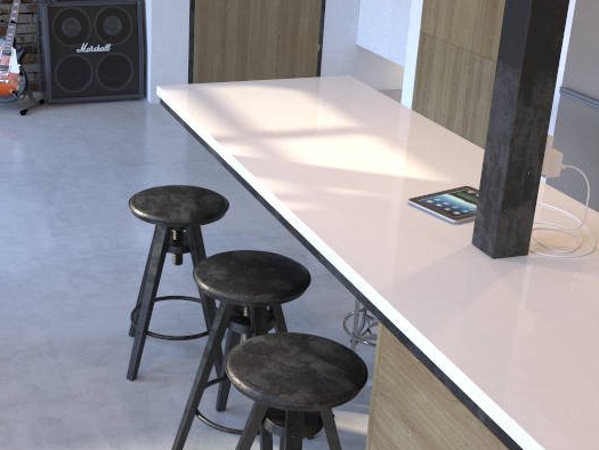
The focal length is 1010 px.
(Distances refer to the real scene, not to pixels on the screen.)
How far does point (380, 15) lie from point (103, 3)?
6.27ft

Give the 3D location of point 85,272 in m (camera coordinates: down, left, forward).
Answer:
(0.21, 0.95, 4.41)

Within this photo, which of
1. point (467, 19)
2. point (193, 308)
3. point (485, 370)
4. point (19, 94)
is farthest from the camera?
point (19, 94)

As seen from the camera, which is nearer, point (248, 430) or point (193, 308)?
point (248, 430)

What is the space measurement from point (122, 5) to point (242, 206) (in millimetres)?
2303

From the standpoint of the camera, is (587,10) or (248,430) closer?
(248,430)

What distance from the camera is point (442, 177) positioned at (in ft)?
10.1

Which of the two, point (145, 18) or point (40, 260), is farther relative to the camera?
point (145, 18)

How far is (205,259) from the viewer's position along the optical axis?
3.09 metres

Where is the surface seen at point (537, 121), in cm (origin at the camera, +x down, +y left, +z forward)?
(-24, -55, 241)

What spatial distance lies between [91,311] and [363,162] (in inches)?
58.5

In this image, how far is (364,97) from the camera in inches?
153

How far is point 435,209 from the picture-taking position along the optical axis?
2.78 metres

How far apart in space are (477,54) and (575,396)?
3.35 metres

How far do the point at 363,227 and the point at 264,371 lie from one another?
1.53 ft

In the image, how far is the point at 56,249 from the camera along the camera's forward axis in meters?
4.61

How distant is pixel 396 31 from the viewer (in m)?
6.91

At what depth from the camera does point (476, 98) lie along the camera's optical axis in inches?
201

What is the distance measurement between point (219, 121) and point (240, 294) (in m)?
0.83

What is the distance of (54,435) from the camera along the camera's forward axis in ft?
10.6

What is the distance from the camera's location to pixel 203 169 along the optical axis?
579cm

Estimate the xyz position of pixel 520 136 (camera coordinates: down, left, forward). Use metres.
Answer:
(-0.20, -0.51, 2.41)

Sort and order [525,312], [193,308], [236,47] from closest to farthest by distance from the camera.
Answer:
1. [525,312]
2. [193,308]
3. [236,47]
